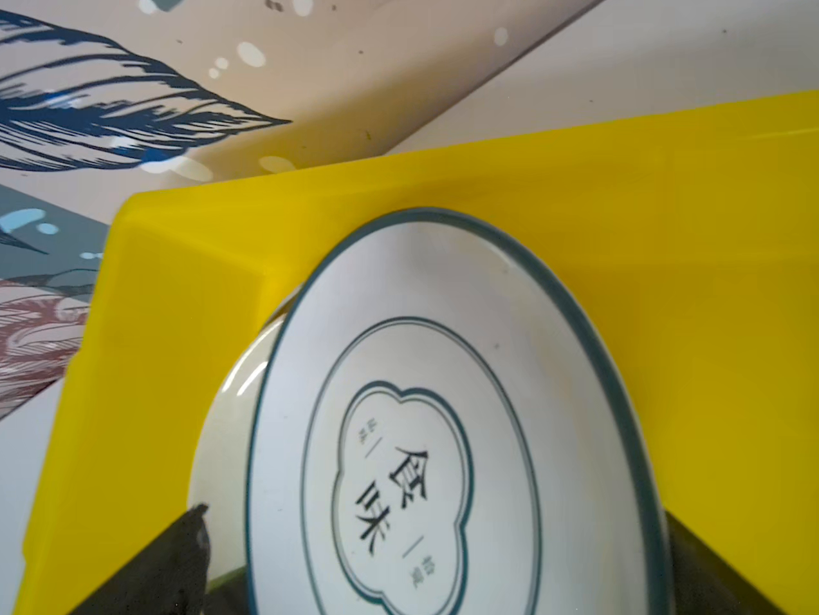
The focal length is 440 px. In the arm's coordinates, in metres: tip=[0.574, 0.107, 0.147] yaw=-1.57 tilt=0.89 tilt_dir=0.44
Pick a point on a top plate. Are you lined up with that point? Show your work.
Top plate: pixel (459, 543)
Going straight down, the gripper lands at: (478, 508)
Error right in the picture: about -0.008 m
Error up in the picture: about -0.010 m
Picture right, in the arm's axes = (cos(yaw), sin(yaw)) = (cos(-1.57), sin(-1.57)) = (0.001, -1.000)
Picture up, in the arm's axes = (-sin(yaw), cos(yaw)) = (1.000, 0.001)
Move = error right * picture right + error up * picture up = -0.008 * (0.001, -1.000) + (-0.010) * (1.000, 0.001) = (-0.010, 0.008) m
New position = tip + move = (0.574, 0.107) + (-0.010, 0.008) = (0.564, 0.115) m
Distance to move = sqrt((-0.010)^2 + 0.008^2) = 0.013 m
Lined up (within 0.02 m)? 0.013 < 0.02, so yes
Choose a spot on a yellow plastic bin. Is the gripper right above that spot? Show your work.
Yellow plastic bin: pixel (794, 250)
Going straight down, the gripper lands at: (478, 508)
Error right in the picture: about 0.105 m
Error up in the picture: about 0.082 m
Picture right, in the arm's axes = (cos(yaw), sin(yaw)) = (cos(-1.57), sin(-1.57)) = (0.001, -1.000)
Picture up, in the arm's axes = (-sin(yaw), cos(yaw)) = (1.000, 0.001)
Move = error right * picture right + error up * picture up = 0.105 * (0.001, -1.000) + 0.082 * (1.000, 0.001) = (0.082, -0.105) m
New position = tip + move = (0.574, 0.107) + (0.082, -0.105) = (0.656, 0.002) m
Distance to move = sqrt(0.082^2 + (-0.105)^2) = 0.133 m
Lined up (within 0.02 m)? 0.133 >= 0.02, so no
